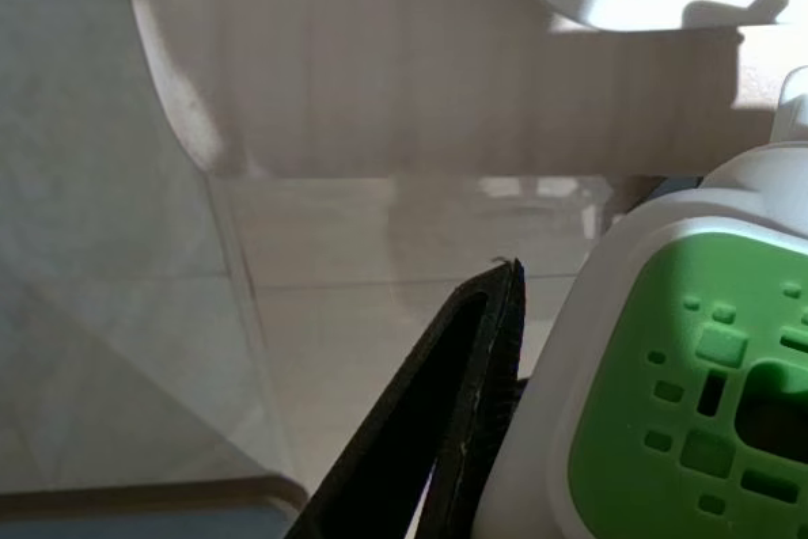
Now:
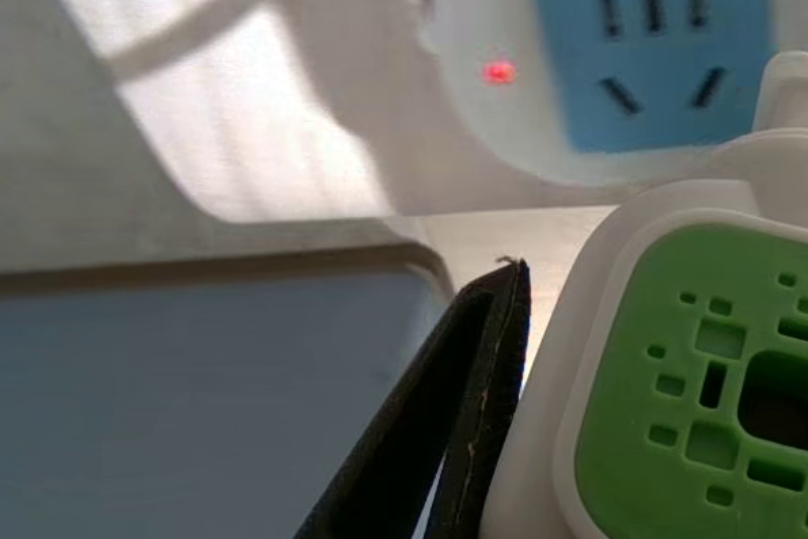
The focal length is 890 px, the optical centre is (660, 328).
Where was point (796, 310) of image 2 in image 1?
moved
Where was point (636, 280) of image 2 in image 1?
on the gripper
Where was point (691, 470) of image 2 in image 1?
on the gripper
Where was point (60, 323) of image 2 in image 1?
out of view
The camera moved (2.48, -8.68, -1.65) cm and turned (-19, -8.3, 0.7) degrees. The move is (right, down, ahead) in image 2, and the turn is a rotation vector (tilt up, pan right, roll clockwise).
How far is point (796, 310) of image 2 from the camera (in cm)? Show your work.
In image 1: it moved, so can't triangulate
Depth by eye ~ 8.1 cm
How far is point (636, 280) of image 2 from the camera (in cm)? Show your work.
In image 1: it moves with the camera, so can't triangulate
Depth by eye ~ 8.2 cm
